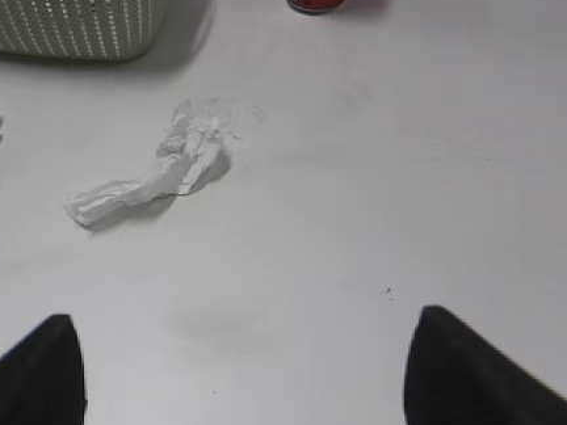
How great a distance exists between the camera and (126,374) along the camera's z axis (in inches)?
13.52

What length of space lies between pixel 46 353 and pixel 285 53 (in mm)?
462

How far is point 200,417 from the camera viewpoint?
32.9cm

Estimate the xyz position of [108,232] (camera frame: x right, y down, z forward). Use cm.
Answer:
(-11.2, 1.3, 40.6)

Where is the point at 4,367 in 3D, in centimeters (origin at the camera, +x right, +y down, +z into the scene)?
(-4.2, 2.3, 9.4)

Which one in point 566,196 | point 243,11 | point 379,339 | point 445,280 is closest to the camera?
point 379,339

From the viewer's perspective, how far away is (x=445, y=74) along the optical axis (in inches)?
20.50

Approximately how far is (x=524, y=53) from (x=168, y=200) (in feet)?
1.043

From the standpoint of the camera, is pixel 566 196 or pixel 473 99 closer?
pixel 566 196

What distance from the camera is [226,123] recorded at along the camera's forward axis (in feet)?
1.564

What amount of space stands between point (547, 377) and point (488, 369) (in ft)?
0.942

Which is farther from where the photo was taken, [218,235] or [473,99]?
[473,99]

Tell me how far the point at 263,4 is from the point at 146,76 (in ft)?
0.450

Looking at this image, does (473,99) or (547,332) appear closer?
(547,332)

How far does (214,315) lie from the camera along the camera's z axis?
0.369m

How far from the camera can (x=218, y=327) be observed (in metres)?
0.364

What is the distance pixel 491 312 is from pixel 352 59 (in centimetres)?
24.7

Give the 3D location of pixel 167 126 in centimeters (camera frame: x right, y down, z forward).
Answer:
(-8.6, -6.3, 47.3)

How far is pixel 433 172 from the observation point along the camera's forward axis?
450mm

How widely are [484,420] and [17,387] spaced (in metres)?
0.065

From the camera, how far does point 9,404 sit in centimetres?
8.5

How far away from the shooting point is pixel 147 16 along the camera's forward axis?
19.39 inches

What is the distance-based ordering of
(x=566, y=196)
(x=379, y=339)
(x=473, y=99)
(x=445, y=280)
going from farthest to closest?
1. (x=473, y=99)
2. (x=566, y=196)
3. (x=445, y=280)
4. (x=379, y=339)
